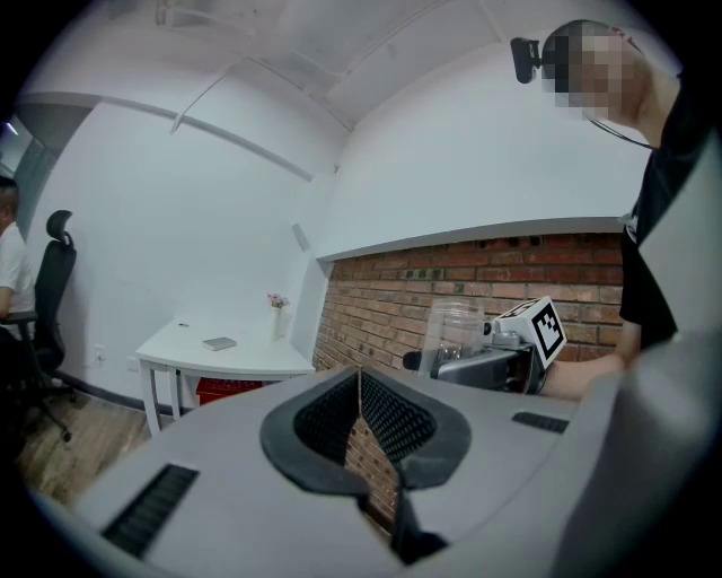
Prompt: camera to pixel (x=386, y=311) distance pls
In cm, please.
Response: Pixel (x=386, y=311) sits about 82.8 centimetres away.

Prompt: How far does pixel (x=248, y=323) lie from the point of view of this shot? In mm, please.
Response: The depth is 1101 millimetres.

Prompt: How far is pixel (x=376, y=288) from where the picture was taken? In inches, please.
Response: The depth is 36.2 inches.

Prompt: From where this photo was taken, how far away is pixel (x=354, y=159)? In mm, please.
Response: Depth: 1209 millimetres.

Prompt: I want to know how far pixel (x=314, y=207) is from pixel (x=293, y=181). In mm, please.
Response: Just about 330 millimetres.

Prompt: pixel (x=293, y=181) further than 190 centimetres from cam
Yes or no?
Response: No.

